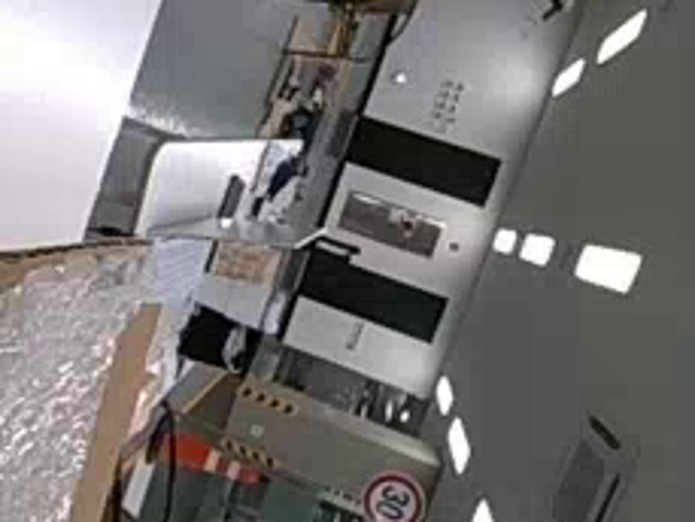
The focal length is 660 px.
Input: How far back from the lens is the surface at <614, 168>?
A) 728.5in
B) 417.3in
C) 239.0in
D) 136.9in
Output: C
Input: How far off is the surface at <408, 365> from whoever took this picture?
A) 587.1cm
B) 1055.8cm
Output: B
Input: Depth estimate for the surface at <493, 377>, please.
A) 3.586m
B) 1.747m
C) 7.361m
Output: C
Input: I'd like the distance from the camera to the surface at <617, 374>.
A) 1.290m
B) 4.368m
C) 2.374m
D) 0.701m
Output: B
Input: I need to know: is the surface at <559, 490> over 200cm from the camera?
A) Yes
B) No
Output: A
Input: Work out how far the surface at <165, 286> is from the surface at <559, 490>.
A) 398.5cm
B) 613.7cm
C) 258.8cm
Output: A
